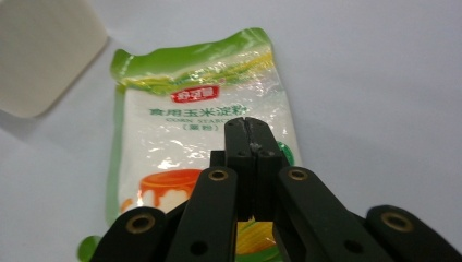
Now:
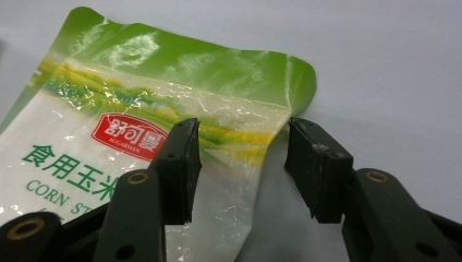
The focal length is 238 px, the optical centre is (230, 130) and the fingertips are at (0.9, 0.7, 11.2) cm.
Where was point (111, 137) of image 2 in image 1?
[184, 99]
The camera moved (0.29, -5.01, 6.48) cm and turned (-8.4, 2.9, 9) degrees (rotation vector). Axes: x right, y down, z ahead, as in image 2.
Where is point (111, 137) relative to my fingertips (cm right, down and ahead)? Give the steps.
In image 1: (184, 99)
Lens distortion: small
Corrected for the turn = (184, 99) rotated by (8.4, -2.9, -9) degrees = (163, 71)
Disparity in y = 71 - 137 = -66 px
Pixels from centre = 71 - 130 = -59 px
Depth = (focal length * move down - pixels from centre * move ahead) / disparity = (238 * (-5.01) - (-59) * 6.48) / (-66) = (-1192.38 - (-382.32)) / (-66) = -810.06 / (-66) = 12.3 cm
Right of the camera = (x - centre x) * depth / focal length = (111 - 230) * 12.3 / 238 = -6.2 cm
Down from the camera = (y - centre y) * depth / focal length = (137 - 130) * 12.3 / 238 = 0.4 cm
Offset = (right, down, depth) - fingertips = (-6.2, 0.4, 12.3) - (0.9, 0.7, 11.2) = (-7.1, -0.3, 1.1) cm
Would closing now pinch that exact spot? no
